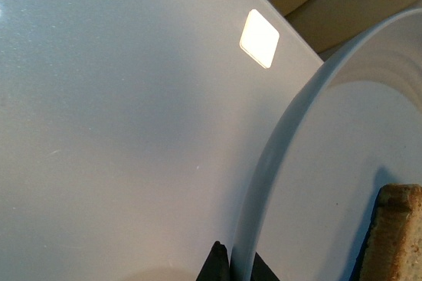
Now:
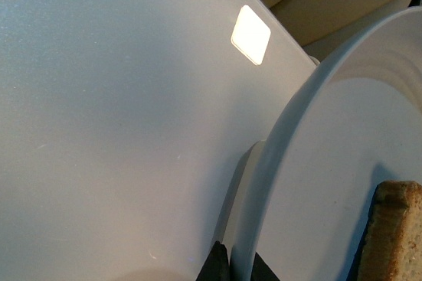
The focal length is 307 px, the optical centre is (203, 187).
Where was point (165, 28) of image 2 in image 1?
[176, 35]
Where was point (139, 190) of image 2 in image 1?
[154, 197]
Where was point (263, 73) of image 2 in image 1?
[273, 76]
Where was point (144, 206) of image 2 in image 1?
[159, 213]
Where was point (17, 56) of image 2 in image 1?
[33, 68]
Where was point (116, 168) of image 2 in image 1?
[132, 175]
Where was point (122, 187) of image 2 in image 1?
[137, 195]
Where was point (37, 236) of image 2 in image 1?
[56, 247]
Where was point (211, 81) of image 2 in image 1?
[221, 86]
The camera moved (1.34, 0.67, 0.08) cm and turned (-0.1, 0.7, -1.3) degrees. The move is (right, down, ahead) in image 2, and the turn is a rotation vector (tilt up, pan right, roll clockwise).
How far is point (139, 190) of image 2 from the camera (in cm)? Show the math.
In image 1: (154, 197)
Lens distortion: small
Without the rotation = (154, 197) rotated by (0.1, -0.7, 1.3) degrees = (150, 195)
Parallax in x = 150 - 139 = 11 px
Pixels from centre = 150 - 203 = -53 px
Depth = (focal length * move right - pixels from centre * move ahead) / parallax = (307 * 1.34 - (-53) * 0.08) / 11 = (411.38 - (-4.24)) / 11 = 415.62 / 11 = 37.8 cm
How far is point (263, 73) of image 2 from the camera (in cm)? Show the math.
In image 1: (273, 76)
Lens distortion: small
Without the rotation = (273, 76) rotated by (0.1, -0.7, 1.3) degrees = (272, 77)
Parallax in x = 272 - 263 = 9 px, too small to triangulate
Depth ~ 51.5 cm
